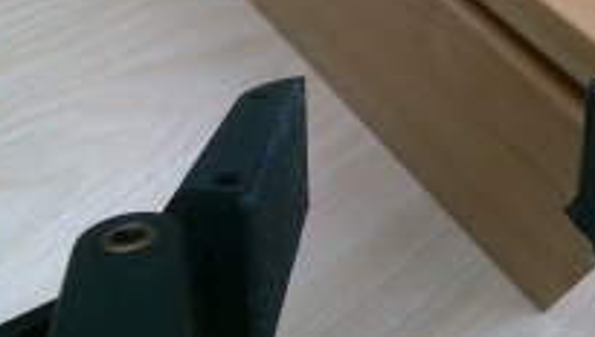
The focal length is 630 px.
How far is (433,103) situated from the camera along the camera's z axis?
0.17 meters

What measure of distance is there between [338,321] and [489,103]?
74 mm

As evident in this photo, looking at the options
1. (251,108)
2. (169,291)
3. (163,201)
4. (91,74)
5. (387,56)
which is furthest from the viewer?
(91,74)

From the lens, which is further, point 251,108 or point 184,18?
point 184,18

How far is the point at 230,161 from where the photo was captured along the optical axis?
0.08 meters

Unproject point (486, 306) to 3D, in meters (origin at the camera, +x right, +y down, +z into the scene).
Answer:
(0.054, 0.040, 0.180)

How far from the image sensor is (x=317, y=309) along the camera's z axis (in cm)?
18.0

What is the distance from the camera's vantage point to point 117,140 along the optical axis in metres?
0.21

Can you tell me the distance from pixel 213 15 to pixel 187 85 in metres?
0.03

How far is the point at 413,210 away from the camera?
0.20m

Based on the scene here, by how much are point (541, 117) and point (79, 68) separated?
153 mm

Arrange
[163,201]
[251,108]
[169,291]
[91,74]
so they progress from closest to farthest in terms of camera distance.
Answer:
[169,291] → [251,108] → [163,201] → [91,74]

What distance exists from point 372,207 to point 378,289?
2.5cm

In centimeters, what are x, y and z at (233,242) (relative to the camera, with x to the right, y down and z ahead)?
(-0.7, 0.8, 7.6)

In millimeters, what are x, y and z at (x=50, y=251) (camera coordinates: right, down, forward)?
(-67, 22, 189)

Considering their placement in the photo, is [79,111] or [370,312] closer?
[370,312]

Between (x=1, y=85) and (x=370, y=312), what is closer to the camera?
(x=370, y=312)

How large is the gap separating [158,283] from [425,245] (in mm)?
134

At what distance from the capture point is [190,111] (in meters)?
0.21

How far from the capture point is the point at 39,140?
0.21m

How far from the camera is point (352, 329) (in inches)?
6.99

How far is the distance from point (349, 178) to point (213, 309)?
0.12m

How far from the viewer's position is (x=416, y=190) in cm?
19.8
